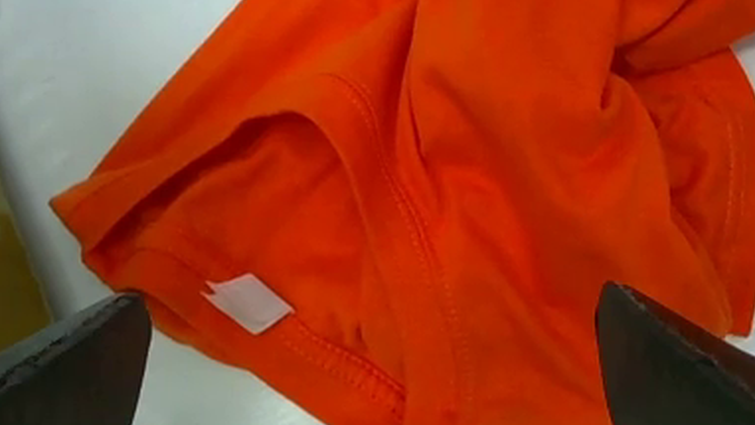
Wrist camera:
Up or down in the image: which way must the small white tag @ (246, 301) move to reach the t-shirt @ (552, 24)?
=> up
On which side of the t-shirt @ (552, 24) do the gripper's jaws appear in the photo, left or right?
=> left
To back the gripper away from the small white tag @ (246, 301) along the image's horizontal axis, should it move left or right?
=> right
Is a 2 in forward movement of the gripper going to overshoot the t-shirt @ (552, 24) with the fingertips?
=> no
